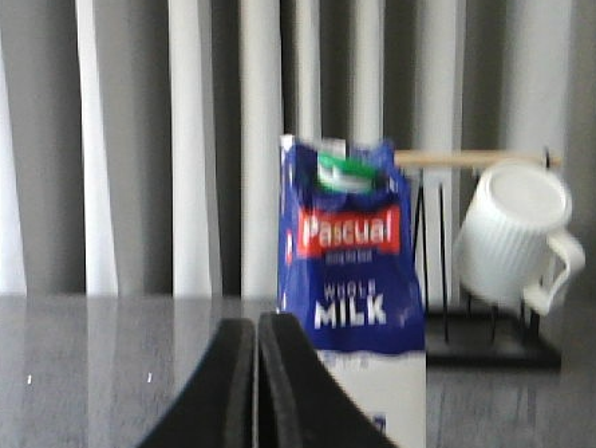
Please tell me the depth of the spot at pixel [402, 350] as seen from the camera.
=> 0.314 meters
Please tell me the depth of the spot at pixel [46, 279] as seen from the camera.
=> 0.804 meters
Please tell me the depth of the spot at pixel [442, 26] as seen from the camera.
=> 0.732 meters
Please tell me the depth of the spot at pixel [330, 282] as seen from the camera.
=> 0.305 meters
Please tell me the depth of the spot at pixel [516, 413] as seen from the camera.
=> 0.506 meters
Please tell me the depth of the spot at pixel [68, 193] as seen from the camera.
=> 0.812 meters
